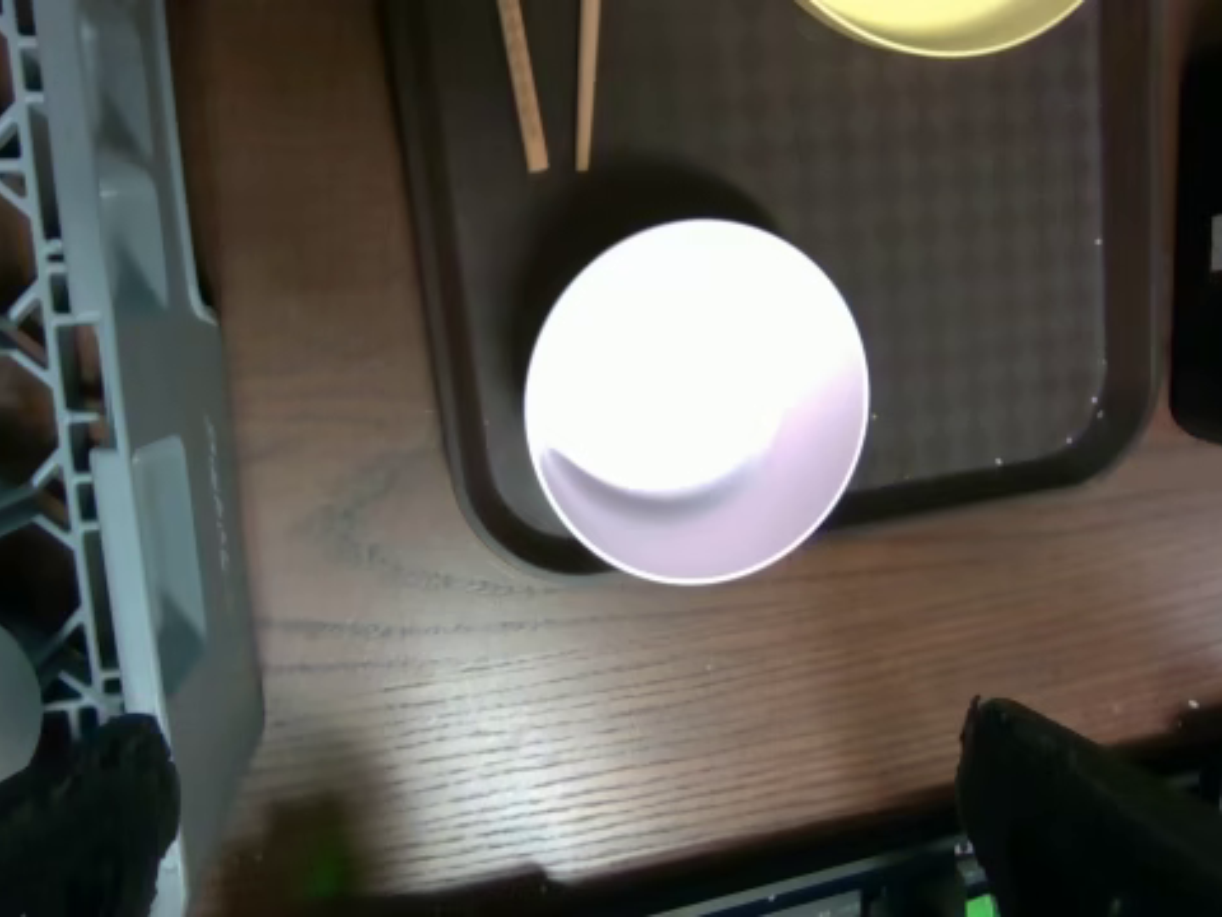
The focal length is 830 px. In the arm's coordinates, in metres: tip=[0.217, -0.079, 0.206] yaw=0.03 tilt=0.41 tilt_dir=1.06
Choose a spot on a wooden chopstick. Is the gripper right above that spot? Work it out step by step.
Wooden chopstick: at (515, 42)
Spot straight below the gripper: (421, 486)
Offset right in the picture ≈ 0.033 m
Offset up in the picture ≈ 0.156 m
Picture right, in the arm's axes = (cos(yaw), sin(yaw)) = (cos(0.03), sin(0.03)) = (1.000, 0.030)
Picture up, in the arm's axes = (-sin(yaw), cos(yaw)) = (-0.030, 1.000)
Move = offset right × picture right + offset up × picture up = 0.033 × (1.000, 0.030) + 0.156 × (-0.030, 1.000) = (0.028, 0.157) m
New position = tip + move = (0.217, -0.079) + (0.028, 0.157) = (0.245, 0.078) m
Distance to move = √(0.028² + 0.157²) = 0.159 m
Lined up (within 0.02 m)? 0.159 ≥ 0.02, so no
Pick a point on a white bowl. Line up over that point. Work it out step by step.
White bowl: at (696, 385)
Spot straight below the gripper: (421, 486)
Offset right in the picture ≈ 0.102 m
Offset up in the picture ≈ 0.037 m
Picture right, in the arm's axes = (cos(yaw), sin(yaw)) = (cos(0.03), sin(0.03)) = (1.000, 0.030)
Picture up, in the arm's axes = (-sin(yaw), cos(yaw)) = (-0.030, 1.000)
Move = offset right × picture right + offset up × picture up = 0.102 × (1.000, 0.030) + 0.037 × (-0.030, 1.000) = (0.101, 0.040) m
New position = tip + move = (0.217, -0.079) + (0.101, 0.040) = (0.318, -0.039) m
Distance to move = √(0.101² + 0.040²) = 0.109 m
Lined up before the move (within 0.02 m)? 0.109 ≥ 0.02, so no
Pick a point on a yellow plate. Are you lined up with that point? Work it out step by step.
Yellow plate: at (973, 36)
Spot straight below the gripper: (421, 486)
Offset right in the picture ≈ 0.207 m
Offset up in the picture ≈ 0.170 m
Picture right, in the arm's axes = (cos(yaw), sin(yaw)) = (cos(0.03), sin(0.03)) = (1.000, 0.030)
Picture up, in the arm's axes = (-sin(yaw), cos(yaw)) = (-0.030, 1.000)
Move = offset right × picture right + offset up × picture up = 0.207 × (1.000, 0.030) + 0.170 × (-0.030, 1.000) = (0.202, 0.176) m
New position = tip + move = (0.217, -0.079) + (0.202, 0.176) = (0.419, 0.097) m
Distance to move = √(0.202² + 0.176²) = 0.268 m
Lined up (within 0.02 m)? 0.268 ≥ 0.02, so no
